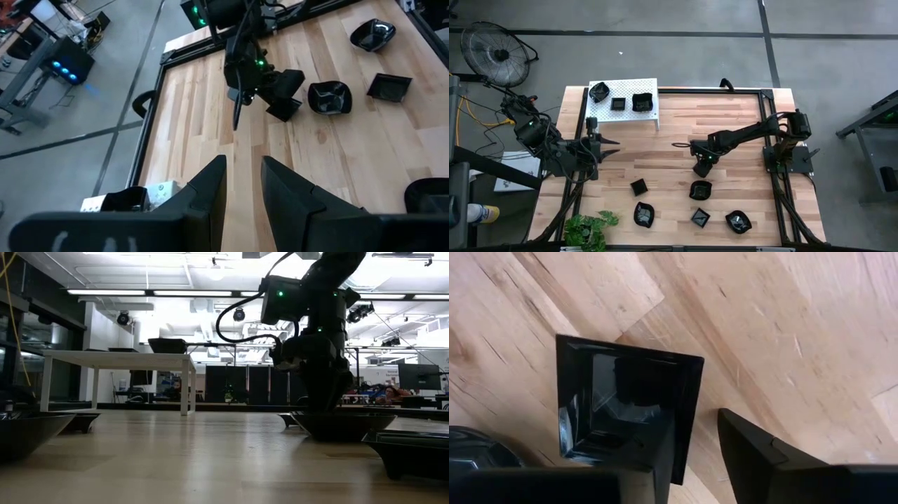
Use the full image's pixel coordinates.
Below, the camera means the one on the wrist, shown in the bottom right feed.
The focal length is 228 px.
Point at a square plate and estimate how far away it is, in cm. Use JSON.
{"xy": [624, 409], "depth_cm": 10.9}
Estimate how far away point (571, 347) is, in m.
0.093
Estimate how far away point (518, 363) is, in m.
0.119
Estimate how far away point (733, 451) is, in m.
0.084
